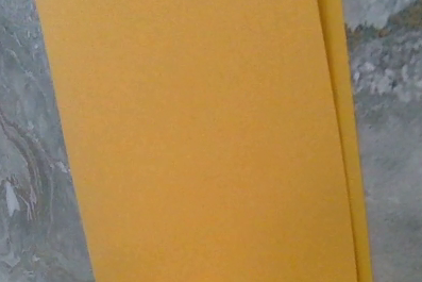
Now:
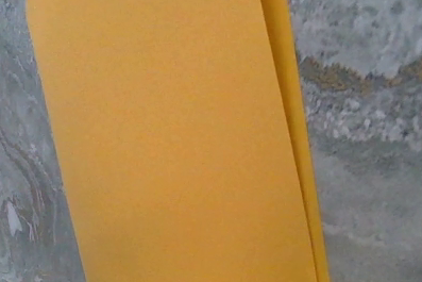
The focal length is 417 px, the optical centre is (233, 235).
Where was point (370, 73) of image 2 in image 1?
[360, 25]
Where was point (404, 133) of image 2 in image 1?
[393, 84]
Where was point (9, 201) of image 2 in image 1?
[7, 181]
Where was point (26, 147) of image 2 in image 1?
[23, 125]
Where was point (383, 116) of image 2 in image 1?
[372, 68]
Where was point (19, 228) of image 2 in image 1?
[17, 207]
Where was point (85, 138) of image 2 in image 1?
[81, 112]
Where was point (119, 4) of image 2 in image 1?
out of view
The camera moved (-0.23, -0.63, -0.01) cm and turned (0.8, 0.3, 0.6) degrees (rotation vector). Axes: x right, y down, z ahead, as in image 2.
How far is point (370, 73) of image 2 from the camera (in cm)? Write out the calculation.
Match in image 1: (360, 25)
Lens distortion: small
Without the rotation = (360, 25) rotated by (-0.8, -0.3, -0.6) degrees = (355, 31)
Disparity in y = 31 - 73 = -42 px
Pixels from centre = 31 - 235 = -204 px
Depth = (focal length * move down - pixels from centre * move ahead) / disparity = (417 * (-0.63) - (-204) * (-0.01)) / (-42) = (-262.71 - 2.04) / (-42) = -264.75 / (-42) = 6.3 cm
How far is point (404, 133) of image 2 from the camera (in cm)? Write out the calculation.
Match in image 1: (393, 84)
Lens distortion: small
Without the rotation = (393, 84) rotated by (-0.8, -0.3, -0.6) degrees = (388, 89)
Disparity in y = 89 - 133 = -44 px
Pixels from centre = 89 - 235 = -146 px
Depth = (focal length * move down - pixels from centre * move ahead) / disparity = (417 * (-0.63) - (-146) * (-0.01)) / (-44) = (-262.71 - 1.46) / (-44) = -264.17 / (-44) = 6.0 cm
